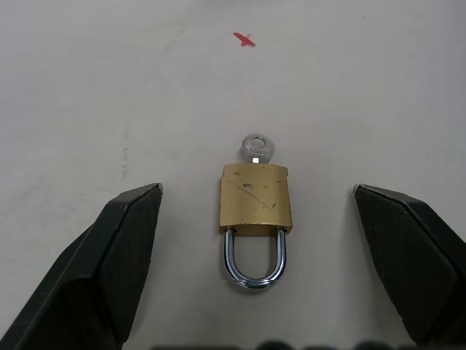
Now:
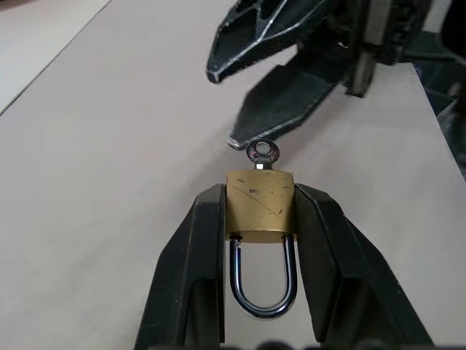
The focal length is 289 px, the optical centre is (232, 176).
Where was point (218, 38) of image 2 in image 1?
moved
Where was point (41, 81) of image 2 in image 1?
out of view
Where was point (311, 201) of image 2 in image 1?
on the gripper
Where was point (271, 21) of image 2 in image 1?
moved
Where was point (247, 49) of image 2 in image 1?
moved
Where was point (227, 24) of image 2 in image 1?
moved
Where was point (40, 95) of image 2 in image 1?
out of view
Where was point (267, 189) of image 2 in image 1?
moved
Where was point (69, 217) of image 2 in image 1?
out of view
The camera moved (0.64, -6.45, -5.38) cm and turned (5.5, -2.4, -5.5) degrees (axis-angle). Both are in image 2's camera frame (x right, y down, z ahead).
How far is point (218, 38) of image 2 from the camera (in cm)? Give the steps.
Match in image 1: it moved, so can't triangulate
Depth by eye ~ 9.5 cm
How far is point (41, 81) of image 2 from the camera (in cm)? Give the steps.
Match in image 1: out of view, so can't triangulate
Depth by eye ~ 27.1 cm
